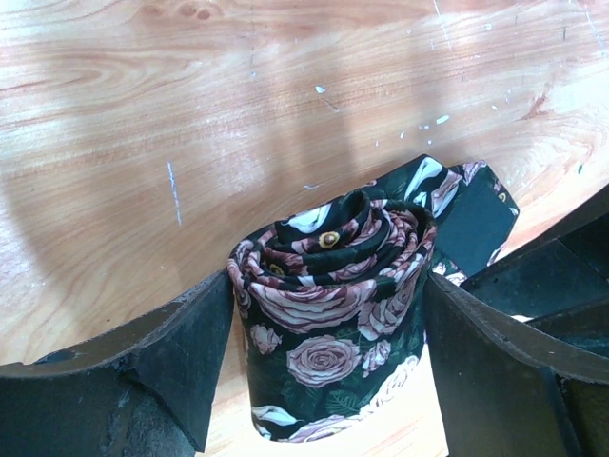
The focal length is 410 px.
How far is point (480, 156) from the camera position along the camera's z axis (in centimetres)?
21.8

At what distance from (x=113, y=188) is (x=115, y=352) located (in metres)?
0.079

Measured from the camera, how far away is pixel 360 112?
0.589 ft

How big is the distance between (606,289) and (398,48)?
0.129 m

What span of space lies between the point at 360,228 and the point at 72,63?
0.348 ft

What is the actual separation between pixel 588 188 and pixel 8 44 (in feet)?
1.053

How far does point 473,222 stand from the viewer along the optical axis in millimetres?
213

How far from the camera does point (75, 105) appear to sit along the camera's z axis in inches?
5.25

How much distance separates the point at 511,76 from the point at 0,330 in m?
0.253

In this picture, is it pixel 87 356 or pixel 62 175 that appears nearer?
pixel 87 356

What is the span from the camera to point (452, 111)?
0.666 feet

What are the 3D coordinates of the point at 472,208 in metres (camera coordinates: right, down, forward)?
(0.088, -0.011, 0.210)

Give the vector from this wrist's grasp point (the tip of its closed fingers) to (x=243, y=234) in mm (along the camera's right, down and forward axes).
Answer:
(-33, -16, 18)

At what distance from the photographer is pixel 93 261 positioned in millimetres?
145

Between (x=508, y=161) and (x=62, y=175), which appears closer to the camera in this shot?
(x=62, y=175)

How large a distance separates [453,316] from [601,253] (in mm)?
65

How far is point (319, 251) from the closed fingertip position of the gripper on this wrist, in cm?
1.3

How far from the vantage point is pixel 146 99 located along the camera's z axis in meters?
0.142

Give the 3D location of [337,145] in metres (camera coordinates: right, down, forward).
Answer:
(0.014, -0.036, 0.178)

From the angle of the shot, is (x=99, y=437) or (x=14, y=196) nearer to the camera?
(x=99, y=437)

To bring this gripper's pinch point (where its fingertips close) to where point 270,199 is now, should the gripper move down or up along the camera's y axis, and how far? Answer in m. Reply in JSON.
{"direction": "up", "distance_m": 0.031}

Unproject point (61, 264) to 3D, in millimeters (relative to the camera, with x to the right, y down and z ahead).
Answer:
(-80, 12, 140)

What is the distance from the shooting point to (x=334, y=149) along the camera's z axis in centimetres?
17.7

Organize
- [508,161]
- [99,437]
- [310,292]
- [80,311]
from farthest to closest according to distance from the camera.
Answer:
[508,161] > [80,311] > [310,292] > [99,437]

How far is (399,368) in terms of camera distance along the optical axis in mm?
143

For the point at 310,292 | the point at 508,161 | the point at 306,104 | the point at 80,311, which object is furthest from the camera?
the point at 508,161

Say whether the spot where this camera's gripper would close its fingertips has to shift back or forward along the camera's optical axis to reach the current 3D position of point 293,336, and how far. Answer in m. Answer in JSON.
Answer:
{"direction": "back", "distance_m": 0.023}
